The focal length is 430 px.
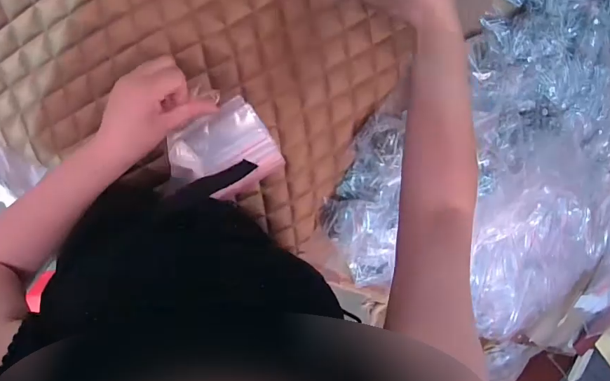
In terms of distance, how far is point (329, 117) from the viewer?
0.64m

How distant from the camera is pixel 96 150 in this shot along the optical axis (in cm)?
38.8

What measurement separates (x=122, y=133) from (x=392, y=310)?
310 mm

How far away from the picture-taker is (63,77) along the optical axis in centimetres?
50.7

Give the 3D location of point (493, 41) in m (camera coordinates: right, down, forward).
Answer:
(0.322, -0.221, 0.630)

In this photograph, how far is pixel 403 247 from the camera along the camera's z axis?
1.440ft

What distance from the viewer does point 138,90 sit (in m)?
0.38

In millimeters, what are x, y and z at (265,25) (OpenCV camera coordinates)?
(-47, -221, 554)

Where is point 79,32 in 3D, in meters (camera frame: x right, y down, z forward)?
(-0.288, -0.205, 0.477)

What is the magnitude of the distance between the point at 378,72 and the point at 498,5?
0.847ft

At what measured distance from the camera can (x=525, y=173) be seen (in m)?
0.65

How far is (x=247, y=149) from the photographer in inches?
23.60

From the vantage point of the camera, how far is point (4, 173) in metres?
0.69

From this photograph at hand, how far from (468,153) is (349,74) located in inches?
10.01

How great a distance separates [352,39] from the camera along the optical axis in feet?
1.94
